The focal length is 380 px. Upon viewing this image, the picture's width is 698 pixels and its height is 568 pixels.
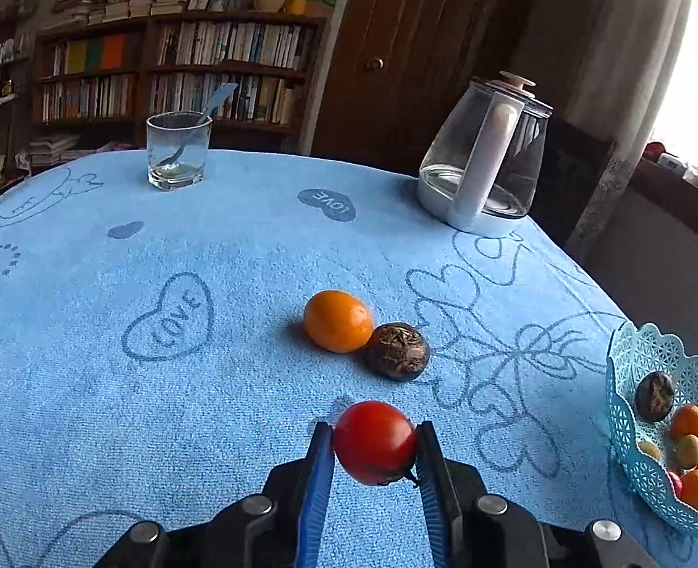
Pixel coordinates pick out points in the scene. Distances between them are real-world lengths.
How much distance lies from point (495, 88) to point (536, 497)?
40.1 cm

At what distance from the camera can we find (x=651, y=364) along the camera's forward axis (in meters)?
0.26

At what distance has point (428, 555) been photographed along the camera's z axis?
0.14 metres

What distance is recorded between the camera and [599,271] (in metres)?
0.99

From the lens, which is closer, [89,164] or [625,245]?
[89,164]

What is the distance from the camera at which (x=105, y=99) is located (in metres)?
1.48

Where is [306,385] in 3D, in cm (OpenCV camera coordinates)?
(-2.4, 5.6, 20.6)

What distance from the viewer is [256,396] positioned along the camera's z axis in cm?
19.2

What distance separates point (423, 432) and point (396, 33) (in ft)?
6.13

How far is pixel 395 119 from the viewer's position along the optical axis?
172.7cm

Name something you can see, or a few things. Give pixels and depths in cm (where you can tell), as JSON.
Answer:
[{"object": "glass kettle", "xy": [487, 166]}, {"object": "red tomato", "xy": [374, 442], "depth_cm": 10.3}, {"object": "drinking glass", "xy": [178, 151]}, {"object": "light blue lattice basket", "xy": [626, 361], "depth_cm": 25.2}, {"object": "dark brown fruit", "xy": [397, 351], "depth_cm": 21.7}]

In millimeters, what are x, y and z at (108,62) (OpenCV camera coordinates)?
(-1198, -1148, 1369)

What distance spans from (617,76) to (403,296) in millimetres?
1156

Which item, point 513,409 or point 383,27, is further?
point 383,27

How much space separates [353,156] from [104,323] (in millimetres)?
1769

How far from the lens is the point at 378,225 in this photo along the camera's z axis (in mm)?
390

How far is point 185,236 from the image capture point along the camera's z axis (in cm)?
29.5

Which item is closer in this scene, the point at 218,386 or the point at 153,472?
the point at 153,472
